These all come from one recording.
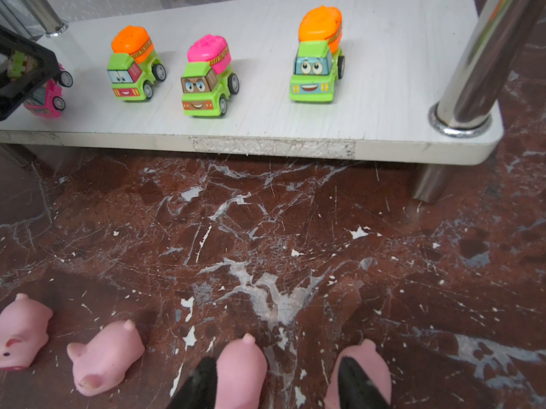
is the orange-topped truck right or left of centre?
Left
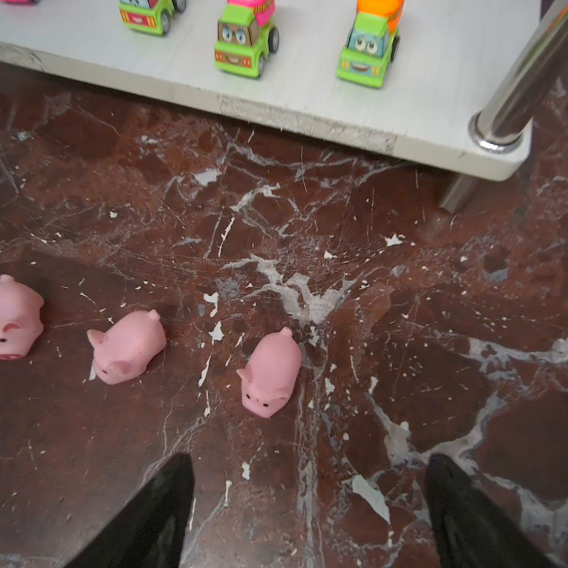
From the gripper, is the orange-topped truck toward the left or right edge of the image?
Right
